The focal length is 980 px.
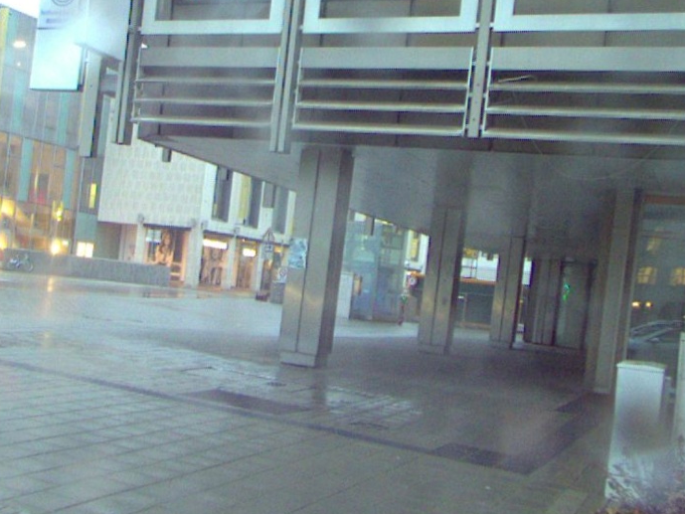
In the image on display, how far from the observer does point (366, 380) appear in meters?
13.8

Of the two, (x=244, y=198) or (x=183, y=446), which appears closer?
(x=183, y=446)

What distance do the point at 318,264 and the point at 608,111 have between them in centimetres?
449

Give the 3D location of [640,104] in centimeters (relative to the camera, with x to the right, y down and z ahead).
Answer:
(353, -176, 1258)

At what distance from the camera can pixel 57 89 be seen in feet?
53.3

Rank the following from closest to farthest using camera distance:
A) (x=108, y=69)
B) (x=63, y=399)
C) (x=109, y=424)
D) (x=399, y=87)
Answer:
(x=109, y=424), (x=63, y=399), (x=399, y=87), (x=108, y=69)

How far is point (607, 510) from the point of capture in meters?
7.59

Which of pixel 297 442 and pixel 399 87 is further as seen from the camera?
pixel 399 87

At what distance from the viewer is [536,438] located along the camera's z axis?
34.2 ft

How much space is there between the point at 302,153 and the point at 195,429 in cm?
688

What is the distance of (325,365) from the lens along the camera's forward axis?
48.0 ft

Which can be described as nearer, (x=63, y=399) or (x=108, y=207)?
(x=63, y=399)

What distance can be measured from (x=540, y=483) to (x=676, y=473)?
1416 millimetres

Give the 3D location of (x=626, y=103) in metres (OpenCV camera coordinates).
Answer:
(3.37, -1.77, 12.62)

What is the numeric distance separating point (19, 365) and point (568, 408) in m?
7.03

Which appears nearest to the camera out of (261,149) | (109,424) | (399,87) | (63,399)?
(109,424)

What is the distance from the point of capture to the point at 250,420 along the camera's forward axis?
9185mm

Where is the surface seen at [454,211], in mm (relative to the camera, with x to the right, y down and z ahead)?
(2285, -918, 21364)

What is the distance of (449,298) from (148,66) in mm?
9689

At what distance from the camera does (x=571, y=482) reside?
8.27 metres

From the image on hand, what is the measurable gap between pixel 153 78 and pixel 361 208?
10.6 metres

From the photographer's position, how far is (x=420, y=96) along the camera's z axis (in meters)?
13.5

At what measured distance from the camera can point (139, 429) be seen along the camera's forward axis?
7.82 meters
